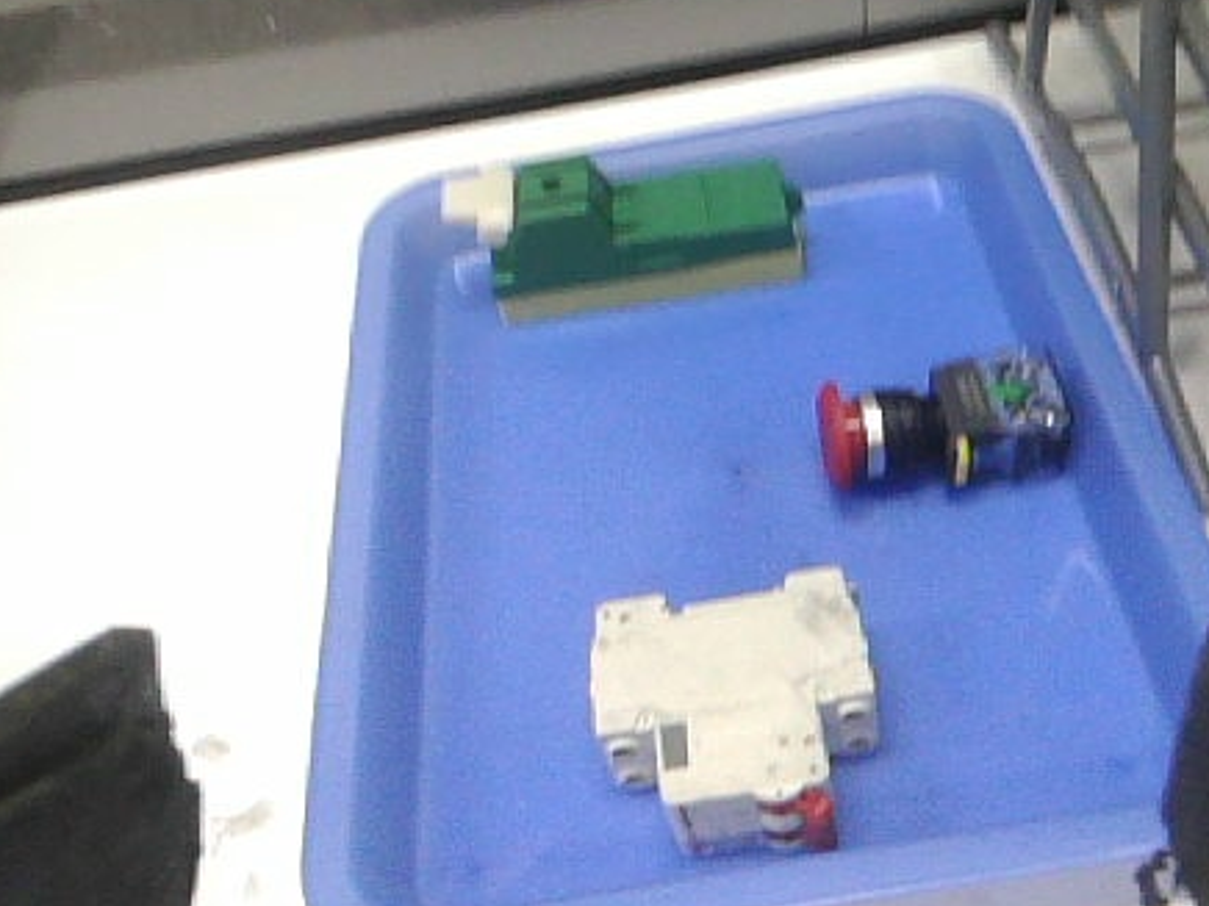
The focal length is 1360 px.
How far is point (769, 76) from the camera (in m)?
0.62
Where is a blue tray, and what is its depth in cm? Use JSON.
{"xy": [539, 469], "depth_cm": 47.6}
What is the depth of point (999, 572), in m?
0.42
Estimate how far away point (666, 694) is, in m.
0.37
